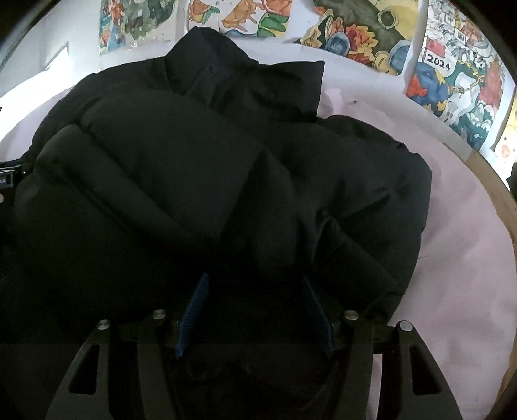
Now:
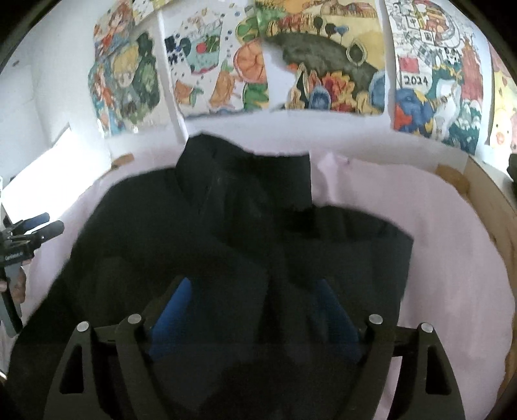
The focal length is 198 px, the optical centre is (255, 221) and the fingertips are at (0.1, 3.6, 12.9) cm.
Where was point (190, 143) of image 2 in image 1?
[189, 34]
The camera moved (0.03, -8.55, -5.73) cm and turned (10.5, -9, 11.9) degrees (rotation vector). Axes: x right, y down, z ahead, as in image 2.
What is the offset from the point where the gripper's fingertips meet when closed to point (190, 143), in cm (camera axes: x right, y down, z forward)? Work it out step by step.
Match in image 1: (189, 34)
Lens distortion: too large to triangulate
Depth ≈ 24.8 cm
Right of the camera ≈ -9.1 cm
Down from the camera ≈ -10.8 cm
Offset = (right, down, depth) - fingertips = (-9.1, -10.8, 24.8) - (0.1, 3.6, 12.9) = (-9.2, -14.4, 11.9) cm
Between the fingers? no
